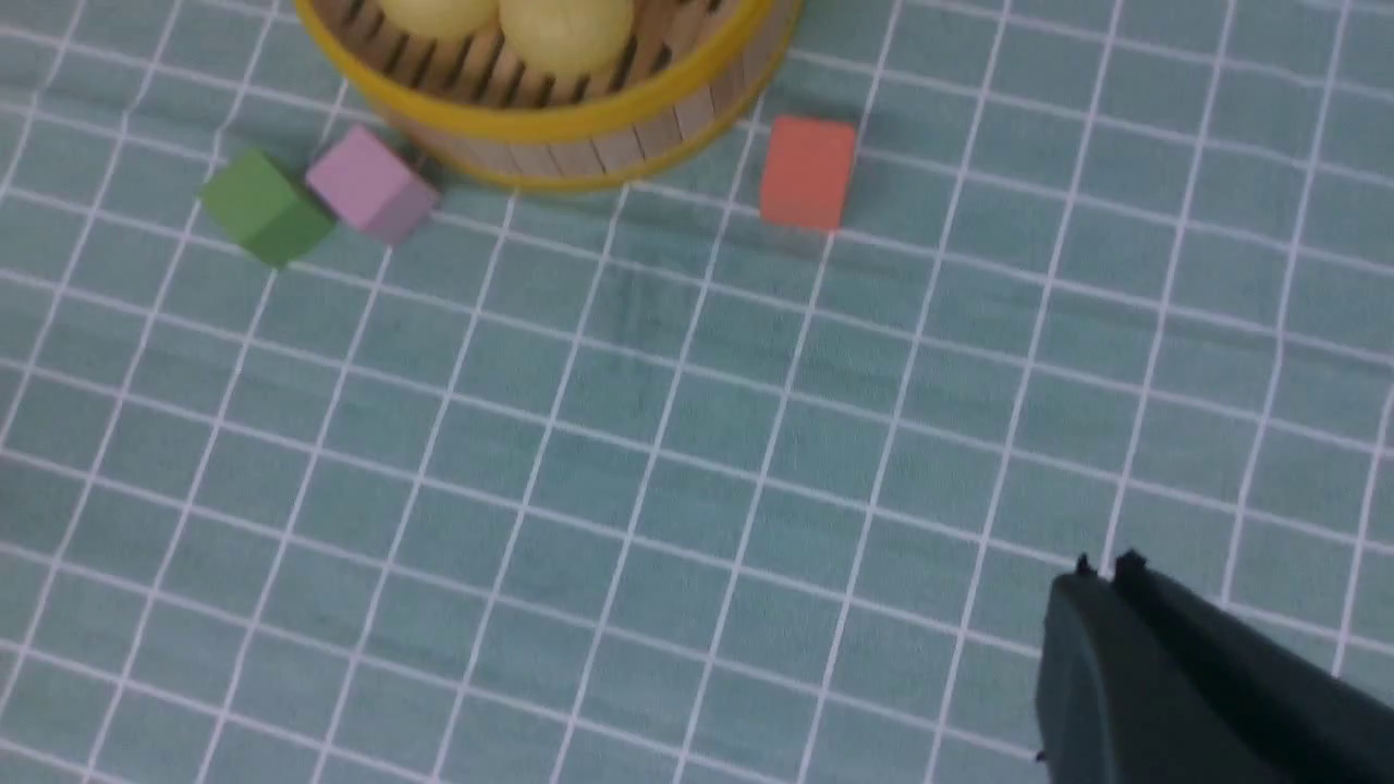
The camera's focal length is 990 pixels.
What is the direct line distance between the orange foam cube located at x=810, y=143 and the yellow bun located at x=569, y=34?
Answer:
Approx. 111 mm
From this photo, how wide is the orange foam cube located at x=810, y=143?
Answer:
Approx. 35 mm
